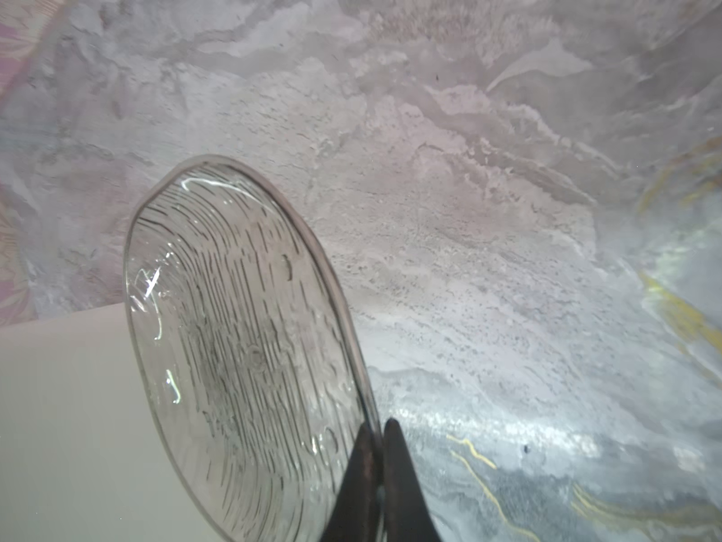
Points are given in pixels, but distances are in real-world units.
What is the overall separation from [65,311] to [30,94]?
268 millimetres

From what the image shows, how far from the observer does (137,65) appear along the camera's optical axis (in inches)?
10.51

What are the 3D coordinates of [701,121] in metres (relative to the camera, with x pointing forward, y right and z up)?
(0.098, 0.119, 0.049)

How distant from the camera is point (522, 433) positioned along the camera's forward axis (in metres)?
0.151

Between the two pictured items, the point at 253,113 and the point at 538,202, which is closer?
the point at 538,202

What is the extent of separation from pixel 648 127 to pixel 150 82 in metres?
0.336

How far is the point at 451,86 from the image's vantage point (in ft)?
0.456

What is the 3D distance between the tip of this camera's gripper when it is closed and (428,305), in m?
0.083

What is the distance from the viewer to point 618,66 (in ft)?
0.350

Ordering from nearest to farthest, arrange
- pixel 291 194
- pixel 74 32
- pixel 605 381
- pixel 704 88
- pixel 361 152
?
pixel 704 88
pixel 605 381
pixel 361 152
pixel 291 194
pixel 74 32

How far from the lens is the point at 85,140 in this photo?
13.38 inches

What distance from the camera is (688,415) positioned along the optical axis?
114 millimetres

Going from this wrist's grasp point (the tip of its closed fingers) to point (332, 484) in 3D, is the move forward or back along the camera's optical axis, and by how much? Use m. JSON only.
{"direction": "back", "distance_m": 0.026}

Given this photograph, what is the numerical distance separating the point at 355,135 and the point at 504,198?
0.086 metres

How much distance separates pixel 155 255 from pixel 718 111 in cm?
23.3

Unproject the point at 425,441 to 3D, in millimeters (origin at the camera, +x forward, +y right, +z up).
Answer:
(182, 39, -95)

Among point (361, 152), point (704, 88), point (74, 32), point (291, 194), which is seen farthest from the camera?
point (74, 32)

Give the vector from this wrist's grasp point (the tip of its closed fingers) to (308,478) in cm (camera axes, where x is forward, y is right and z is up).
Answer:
(3.8, -2.6, -3.5)

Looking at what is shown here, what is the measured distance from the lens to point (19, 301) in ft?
1.891

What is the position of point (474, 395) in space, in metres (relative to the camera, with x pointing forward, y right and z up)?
(0.160, 0.061, -0.062)

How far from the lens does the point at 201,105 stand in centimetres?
23.2

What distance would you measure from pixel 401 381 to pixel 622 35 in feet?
0.584

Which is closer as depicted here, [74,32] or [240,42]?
[240,42]

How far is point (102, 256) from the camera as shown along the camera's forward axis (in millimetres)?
370

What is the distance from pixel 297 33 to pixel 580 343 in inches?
8.45

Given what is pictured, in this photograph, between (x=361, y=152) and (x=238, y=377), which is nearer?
(x=238, y=377)

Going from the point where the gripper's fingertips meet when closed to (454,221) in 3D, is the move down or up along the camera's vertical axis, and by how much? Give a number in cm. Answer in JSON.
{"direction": "up", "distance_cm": 7.2}
